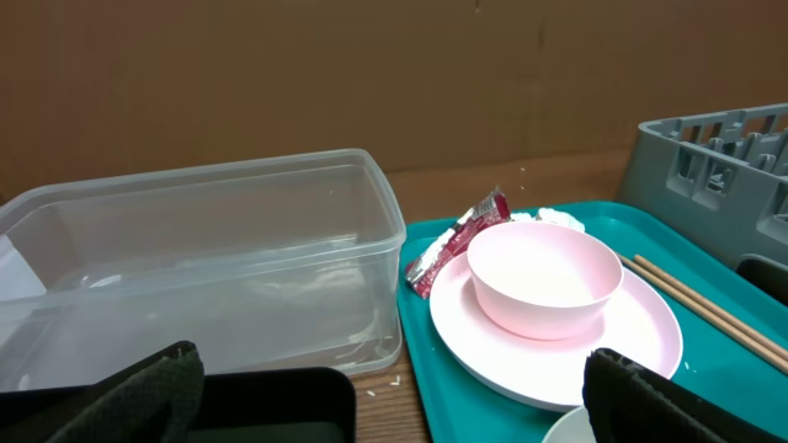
Counting only the direction the gripper points, the teal tray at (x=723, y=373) is ahead of the jaw tips by 5.3 inches.
Along the gripper's own axes, the plate at (x=530, y=368) is offset from the fingertips by 3.8 inches to the right, 5.8 inches down and 5.5 inches forward.
The horizontal and vertical correction to target the teal tray is 9.2 inches to the right and 5.8 inches down.
